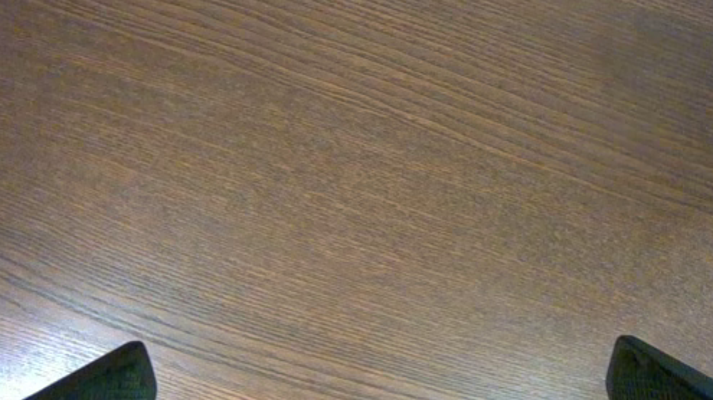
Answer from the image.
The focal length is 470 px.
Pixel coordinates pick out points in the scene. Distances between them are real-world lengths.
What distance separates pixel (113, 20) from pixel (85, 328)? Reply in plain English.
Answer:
It comes to 17.8 cm.
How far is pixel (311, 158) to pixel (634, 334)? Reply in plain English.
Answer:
They're about 21.1 cm apart.
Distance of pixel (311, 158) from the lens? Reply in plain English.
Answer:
Estimated at 26.8 cm.
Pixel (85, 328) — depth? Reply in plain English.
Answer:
Somewhere near 27.9 cm.
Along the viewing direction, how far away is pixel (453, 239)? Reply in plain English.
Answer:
About 26.4 cm from the camera.
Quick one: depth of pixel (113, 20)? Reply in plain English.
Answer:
Roughly 27.4 cm.
